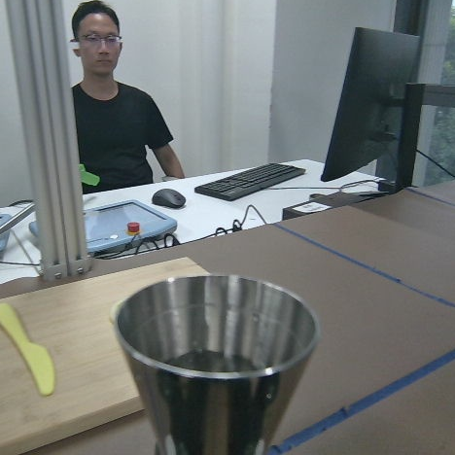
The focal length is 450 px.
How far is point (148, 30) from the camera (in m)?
2.622
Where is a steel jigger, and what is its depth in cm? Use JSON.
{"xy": [214, 363], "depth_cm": 16.0}
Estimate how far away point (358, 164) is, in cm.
109.9
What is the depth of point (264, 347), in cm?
15.5
